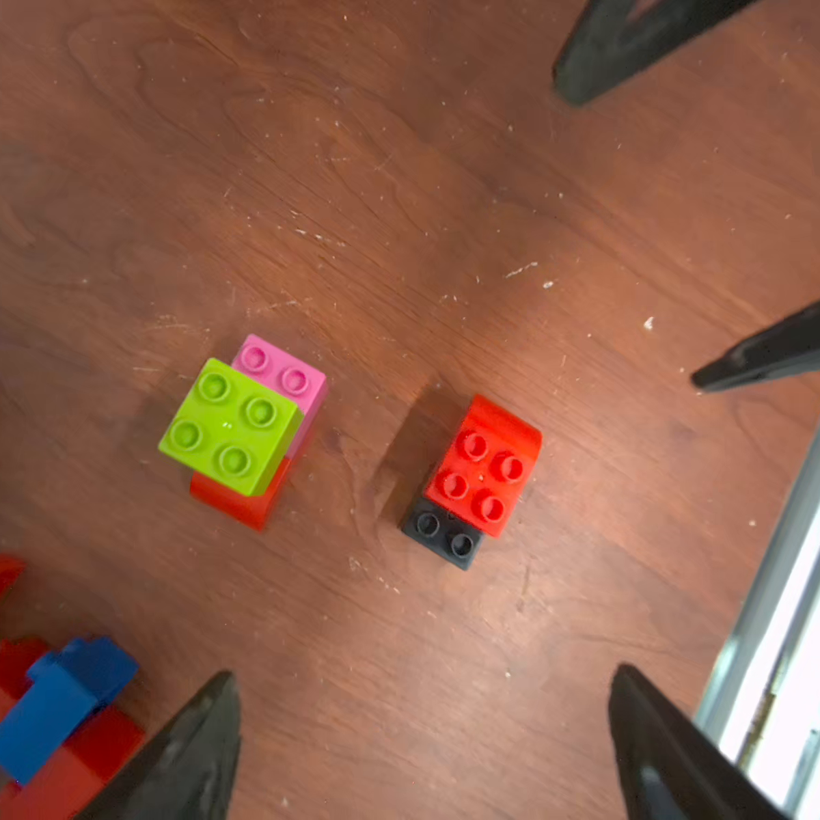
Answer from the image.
Prompt: So how far away from us is the blue brick at column 81, row 676 in this picture?
Response: 157 mm

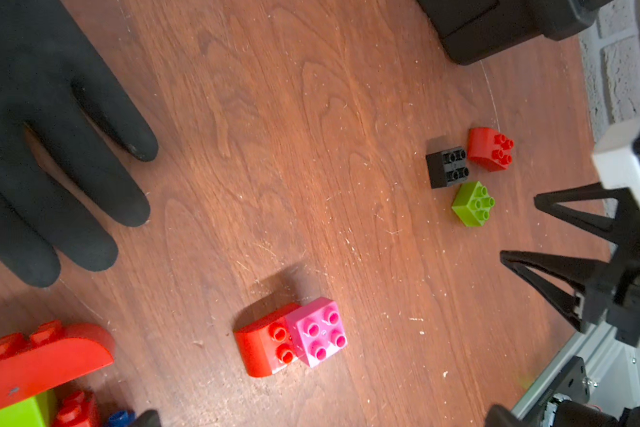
Prompt: So how far away from us is the pink brick at column 315, row 324 in this picture?
Response: 214 mm

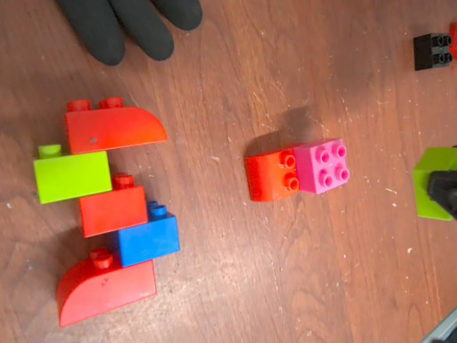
Prompt: So how far away from us is the pink brick at column 321, row 158 in this picture?
Response: 244 mm

